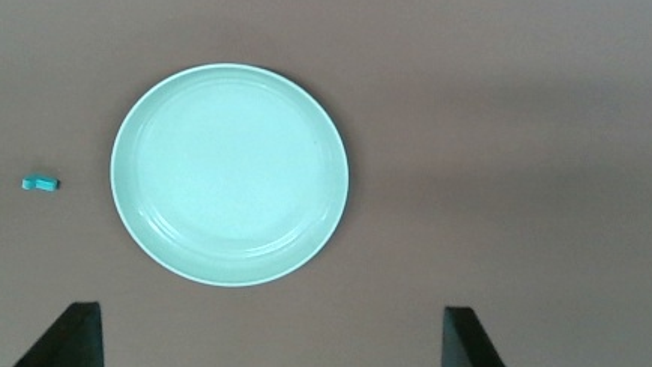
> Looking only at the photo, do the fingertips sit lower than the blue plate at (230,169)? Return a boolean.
True.
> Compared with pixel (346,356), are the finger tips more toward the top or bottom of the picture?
Top.
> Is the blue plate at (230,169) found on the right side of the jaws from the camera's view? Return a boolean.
False
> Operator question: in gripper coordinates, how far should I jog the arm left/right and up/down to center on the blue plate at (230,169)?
Left: 6.0 centimetres and down: 3.3 centimetres.
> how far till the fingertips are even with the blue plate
34.0 centimetres.
